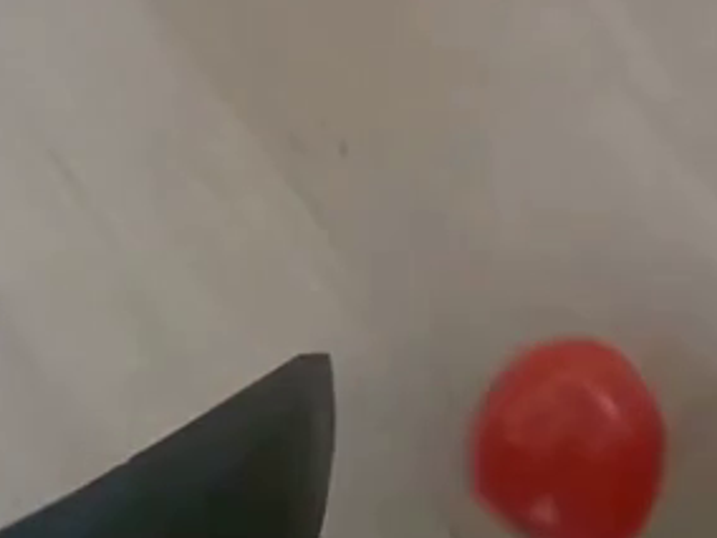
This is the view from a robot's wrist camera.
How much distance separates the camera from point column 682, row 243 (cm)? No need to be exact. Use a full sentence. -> The distance from the camera to point column 682, row 243 is 11 centimeters.
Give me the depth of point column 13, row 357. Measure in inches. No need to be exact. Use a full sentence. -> Point column 13, row 357 appears at a camera distance of 6 inches.
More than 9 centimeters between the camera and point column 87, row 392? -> yes
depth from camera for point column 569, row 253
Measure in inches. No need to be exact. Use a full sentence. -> The camera is separated from point column 569, row 253 by 4 inches.
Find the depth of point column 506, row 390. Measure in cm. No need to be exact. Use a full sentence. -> From the lens, point column 506, row 390 is about 10 centimeters away.
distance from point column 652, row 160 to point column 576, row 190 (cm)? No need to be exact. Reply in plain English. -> Straight-line distance, point column 652, row 160 to point column 576, row 190: 1 centimeter.
